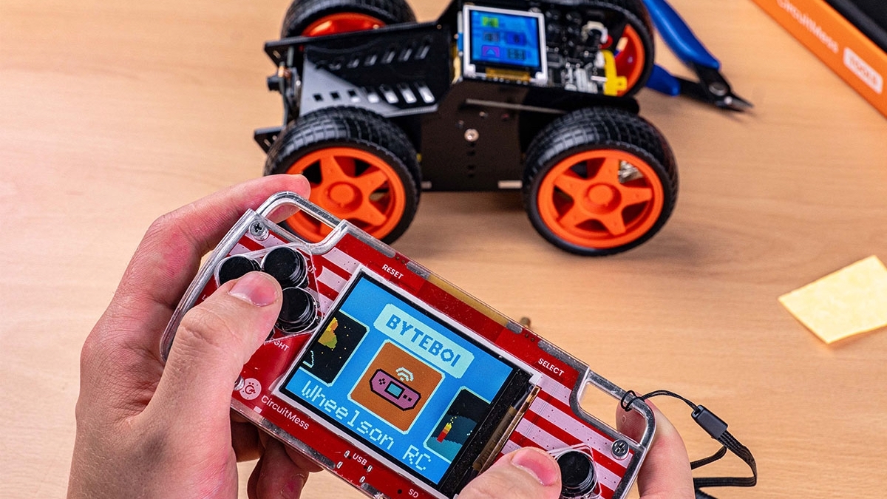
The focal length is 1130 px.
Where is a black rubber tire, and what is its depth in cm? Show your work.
Pixel: (355, 137)
Endpoints: (284, 129), (420, 175)
Size in the image = sqrt((420 - 284)^2 + (175 - 129)^2) = 144 px
Actual size: about 6.0 cm
Distance = focal length * actual size / size in the image = 1130 * 6.0 / 144 = 47.1 cm
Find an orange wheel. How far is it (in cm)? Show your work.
Pixel: (349, 171)
Endpoints: (282, 132), (417, 207)
Size in the image = sqrt((417 - 282)^2 + (207 - 132)^2) = 154 px
Actual size: about 6.5 cm
Distance = focal length * actual size / size in the image = 1130 * 6.5 / 154 = 47.7 cm
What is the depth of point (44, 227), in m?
0.500
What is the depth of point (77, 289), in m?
0.479
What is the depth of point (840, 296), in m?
0.491
